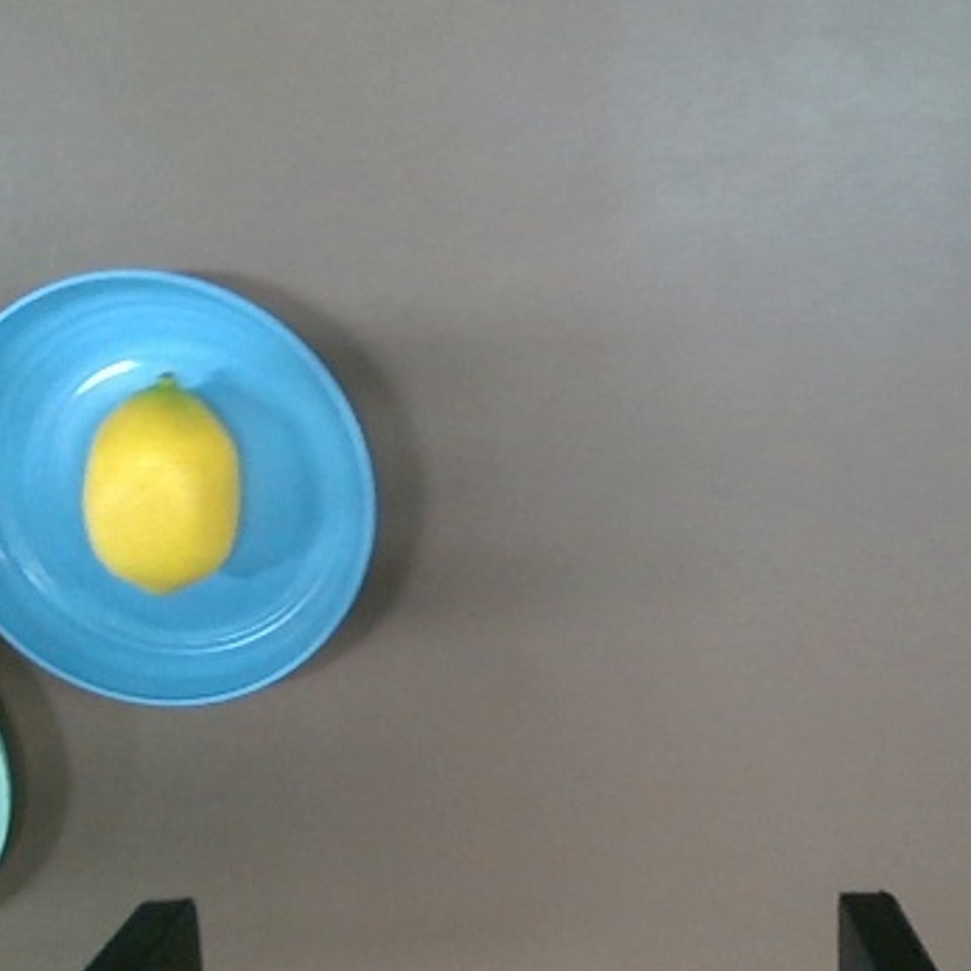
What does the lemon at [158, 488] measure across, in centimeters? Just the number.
6.2
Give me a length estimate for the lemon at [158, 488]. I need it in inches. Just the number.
3.6
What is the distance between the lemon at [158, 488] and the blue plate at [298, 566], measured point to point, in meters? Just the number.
0.080
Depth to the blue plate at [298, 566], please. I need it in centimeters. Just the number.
49.9
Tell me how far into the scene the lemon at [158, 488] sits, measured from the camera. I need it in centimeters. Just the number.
44.0
